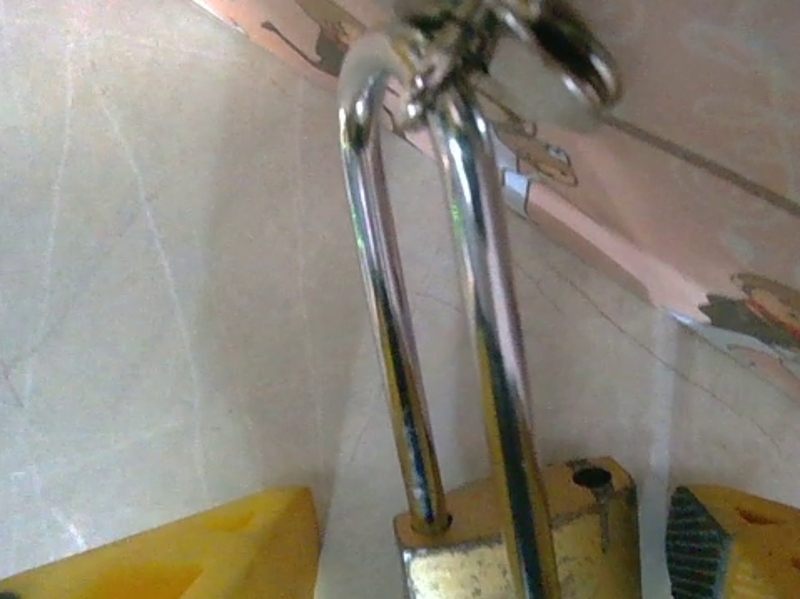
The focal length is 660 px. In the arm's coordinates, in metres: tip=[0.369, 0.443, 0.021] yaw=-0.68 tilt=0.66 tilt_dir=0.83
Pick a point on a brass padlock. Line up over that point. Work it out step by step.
Brass padlock: pixel (518, 559)
Going straight down, the gripper lands at: (497, 524)
Error right in the image: about 0.001 m
Error up in the image: about 0.001 m
Image right, in the arm's axes = (cos(yaw), sin(yaw)) = (cos(-0.68), sin(-0.68)) = (0.778, -0.629)
Image up, in the arm's axes = (-sin(yaw), cos(yaw)) = (0.629, 0.778)
Move = error right * image right + error up * image up = 0.001 * (0.778, -0.629) + 0.001 * (0.629, 0.778) = (0.001, 0.000) m
Target = tip + move = (0.369, 0.443) + (0.001, 0.000) = (0.370, 0.443) m
Distance to move = sqrt(0.001^2 + 0.000^2) = 0.001 m
Lined up to begin with (within 0.02 m)? 0.001 < 0.02, so yes
